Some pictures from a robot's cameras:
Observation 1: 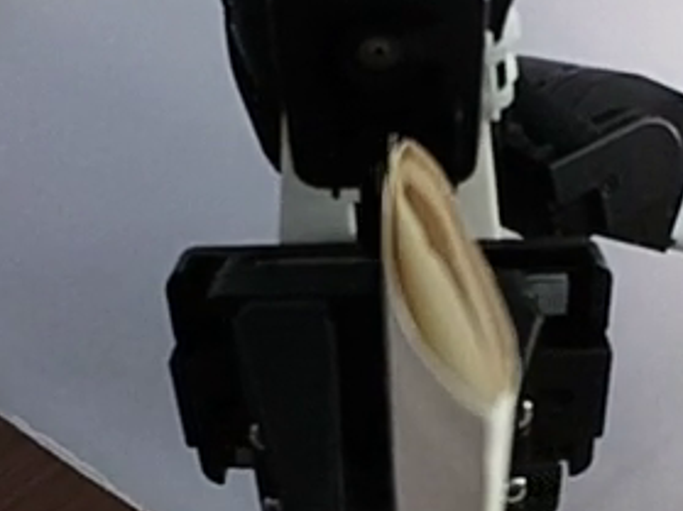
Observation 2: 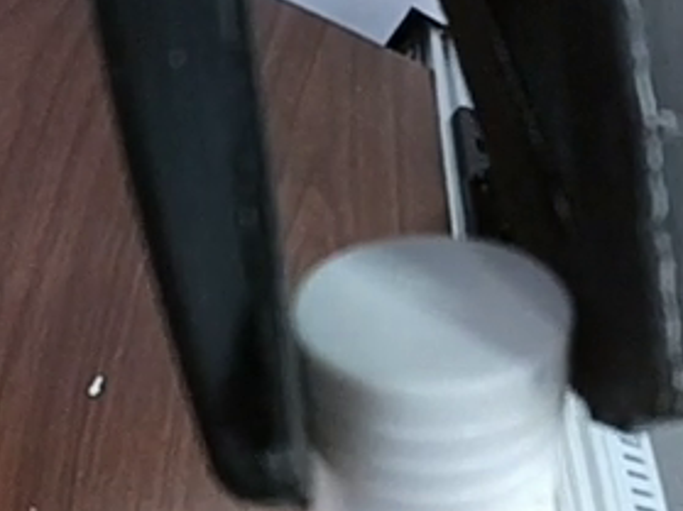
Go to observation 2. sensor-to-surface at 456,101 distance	0.62 m
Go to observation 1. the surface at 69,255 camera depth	0.72 m
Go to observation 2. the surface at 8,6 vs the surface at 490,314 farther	the surface at 8,6
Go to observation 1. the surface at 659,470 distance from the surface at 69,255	0.55 m
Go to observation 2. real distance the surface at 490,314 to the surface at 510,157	0.02 m
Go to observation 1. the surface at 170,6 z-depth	0.70 m
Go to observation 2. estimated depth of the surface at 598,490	0.41 m
